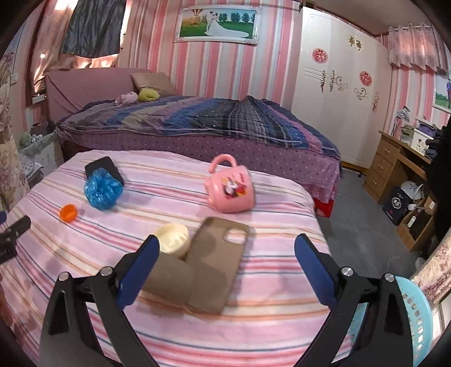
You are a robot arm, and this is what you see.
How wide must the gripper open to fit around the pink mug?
3.0 inches.

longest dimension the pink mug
4.3 inches.

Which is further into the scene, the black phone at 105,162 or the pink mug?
The black phone.

